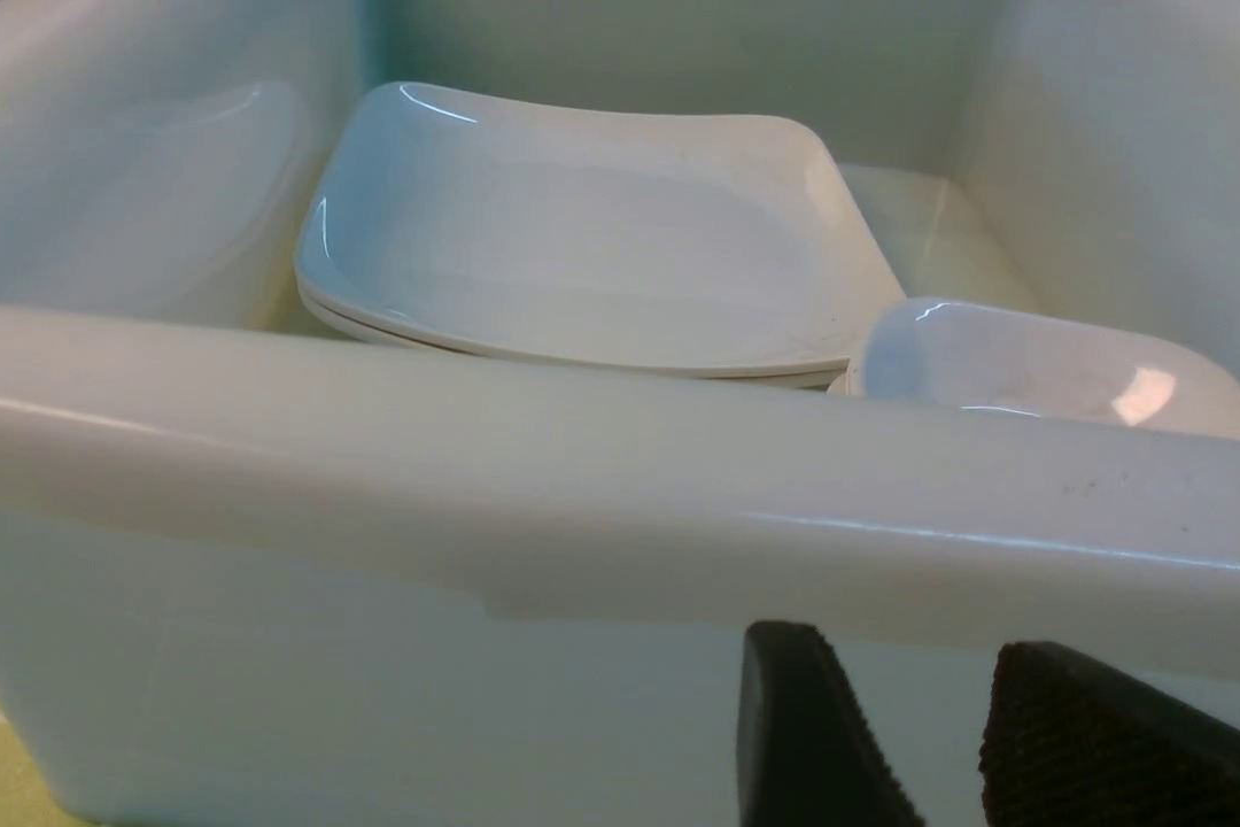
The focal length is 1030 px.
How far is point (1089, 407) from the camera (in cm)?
33.6
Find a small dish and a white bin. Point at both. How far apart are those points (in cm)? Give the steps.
Small dish: pixel (643, 242), depth ≈ 46.1 cm
White bin: pixel (291, 612), depth ≈ 16.4 cm
Offset across the image ≈ 14.1 cm
Depth offset = 46.1 - 16.4 = 29.7 cm
Total distance = sqrt(offset across the image^2 + depth offset^2) = sqrt(14.1^2 + 29.7^2) = 32.9 cm
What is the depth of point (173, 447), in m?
0.121
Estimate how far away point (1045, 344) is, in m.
0.350
